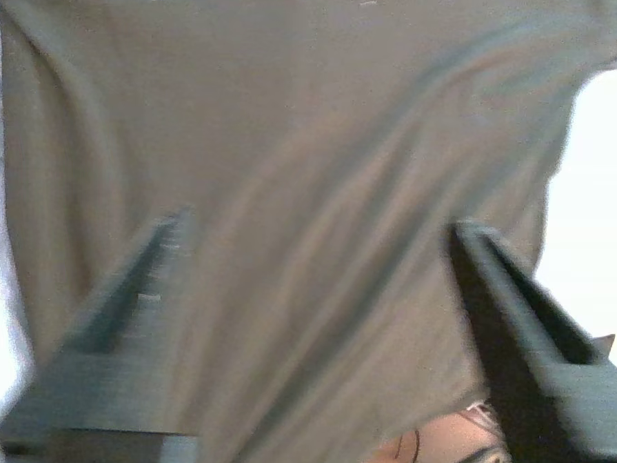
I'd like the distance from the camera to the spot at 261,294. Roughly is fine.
Depth: 10 inches.
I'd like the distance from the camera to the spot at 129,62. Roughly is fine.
Depth: 7 inches.
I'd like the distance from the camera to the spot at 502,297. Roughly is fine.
Depth: 4 inches.
